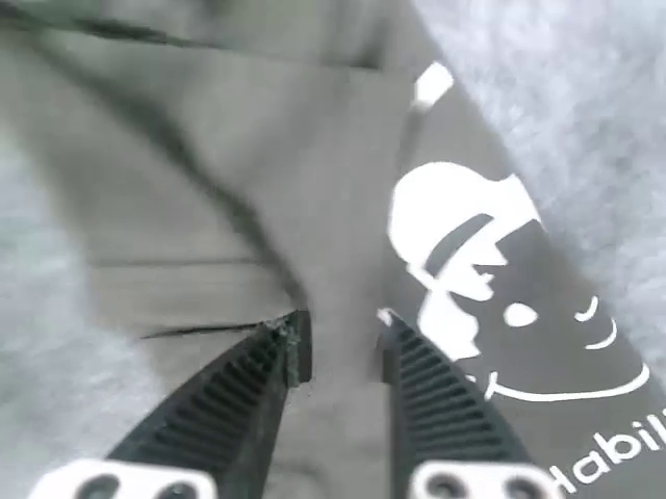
Which is the more distant of the surface at (582,353) and the surface at (421,29)?

the surface at (582,353)

Between the surface at (582,353) and the surface at (53,242), how far is it? Roughly is fine.

It's about 0.19 meters.

If I drew a straight line from the surface at (83,231) to the surface at (326,153), how long would it be? Roughly is fine.

Straight line: 0.08 meters.

Depth estimate for the surface at (326,153), please. Roughly is fine.

Around 0.14 meters.

What's the camera depth reading for the surface at (83,231)? Roughly is fine.

Its depth is about 0.15 meters.

